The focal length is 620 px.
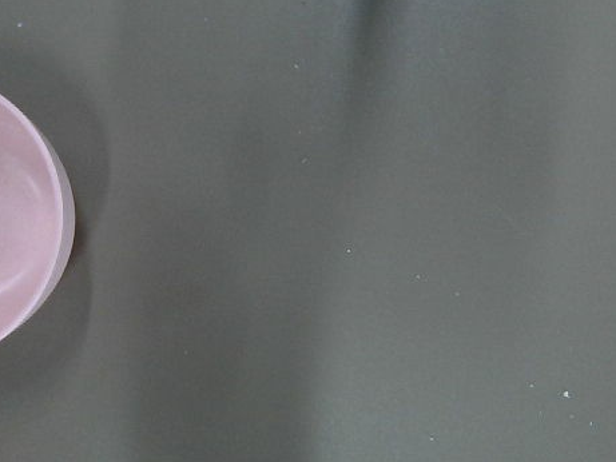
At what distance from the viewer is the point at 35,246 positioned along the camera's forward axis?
0.332 m

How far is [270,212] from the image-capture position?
1.074 feet

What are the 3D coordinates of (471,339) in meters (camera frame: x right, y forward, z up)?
(0.085, 0.319, -0.057)

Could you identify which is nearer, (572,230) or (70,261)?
(572,230)

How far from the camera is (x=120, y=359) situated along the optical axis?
332 mm

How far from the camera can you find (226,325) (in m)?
0.328

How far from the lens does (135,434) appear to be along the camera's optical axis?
33.1cm

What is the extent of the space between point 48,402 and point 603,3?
36.0 centimetres

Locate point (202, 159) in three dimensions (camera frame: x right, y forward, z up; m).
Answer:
(-0.056, 0.331, 0.038)

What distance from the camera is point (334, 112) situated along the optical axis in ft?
1.069

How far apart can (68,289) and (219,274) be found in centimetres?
8.1

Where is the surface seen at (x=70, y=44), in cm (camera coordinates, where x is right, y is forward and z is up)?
(-12.8, 33.7, 10.0)

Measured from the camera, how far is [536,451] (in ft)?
1.034

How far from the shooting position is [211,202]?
1.083 feet

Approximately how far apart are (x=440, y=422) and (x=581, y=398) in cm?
7.4

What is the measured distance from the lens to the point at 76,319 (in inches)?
13.17

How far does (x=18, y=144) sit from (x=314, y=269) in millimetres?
165

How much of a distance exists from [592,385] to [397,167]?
15.1cm

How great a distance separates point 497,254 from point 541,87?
0.090 metres
